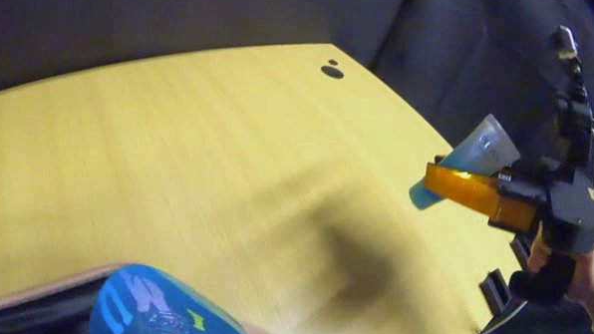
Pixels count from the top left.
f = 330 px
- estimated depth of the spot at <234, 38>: 61 centimetres
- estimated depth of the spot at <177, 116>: 47 centimetres
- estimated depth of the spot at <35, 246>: 25 centimetres
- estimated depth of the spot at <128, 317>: 7 centimetres
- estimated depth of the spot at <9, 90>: 37 centimetres
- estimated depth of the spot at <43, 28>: 32 centimetres
